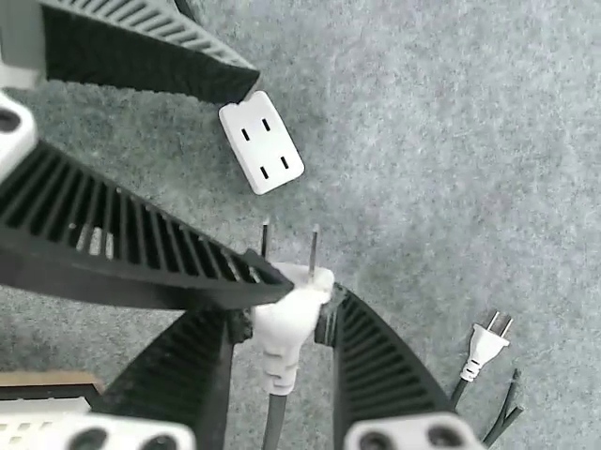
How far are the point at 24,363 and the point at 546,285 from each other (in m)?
0.346

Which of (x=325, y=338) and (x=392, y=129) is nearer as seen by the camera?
(x=325, y=338)

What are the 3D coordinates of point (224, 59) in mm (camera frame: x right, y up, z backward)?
(-22, 51, -135)

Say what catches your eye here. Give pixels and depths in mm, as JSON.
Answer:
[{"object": "loose plug", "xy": [488, 346], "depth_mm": 299}, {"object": "white outlet socket", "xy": [261, 141], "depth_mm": 231}, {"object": "white two-prong plug", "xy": [283, 328], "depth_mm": 122}]

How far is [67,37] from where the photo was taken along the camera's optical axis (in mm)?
118

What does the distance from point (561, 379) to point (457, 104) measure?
229 mm

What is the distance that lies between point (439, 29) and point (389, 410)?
250mm

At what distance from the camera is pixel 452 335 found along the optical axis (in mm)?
301

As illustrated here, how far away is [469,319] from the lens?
0.302m

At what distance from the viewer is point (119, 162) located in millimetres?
237

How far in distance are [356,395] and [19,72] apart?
0.121 meters

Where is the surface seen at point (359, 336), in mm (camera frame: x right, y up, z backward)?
(16, -29, -107)

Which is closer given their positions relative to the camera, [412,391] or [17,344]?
[412,391]

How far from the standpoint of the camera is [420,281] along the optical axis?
0.288 m

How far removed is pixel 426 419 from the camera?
0.077 m

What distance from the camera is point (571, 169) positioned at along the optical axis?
30.3cm

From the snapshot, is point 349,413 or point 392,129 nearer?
point 349,413

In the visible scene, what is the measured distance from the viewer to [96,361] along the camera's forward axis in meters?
0.251
